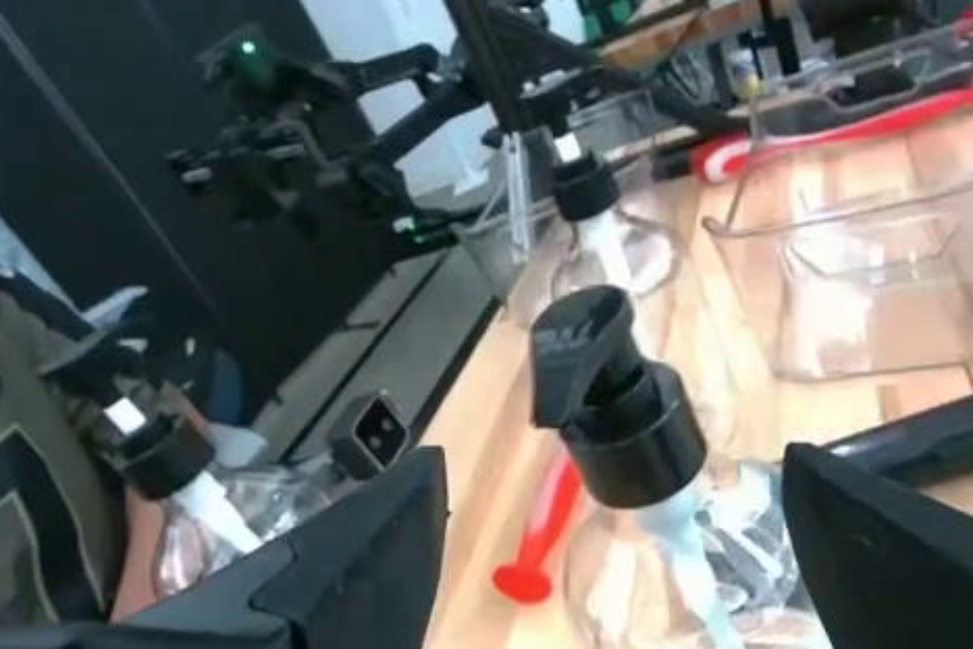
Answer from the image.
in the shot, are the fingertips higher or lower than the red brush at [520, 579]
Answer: Higher
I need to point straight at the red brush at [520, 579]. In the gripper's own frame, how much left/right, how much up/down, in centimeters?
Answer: Left 3.3 centimeters, then down 16.1 centimeters
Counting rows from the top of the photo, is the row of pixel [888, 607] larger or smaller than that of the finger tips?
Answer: Larger
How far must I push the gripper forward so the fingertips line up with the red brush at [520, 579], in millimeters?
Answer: 182 millimeters
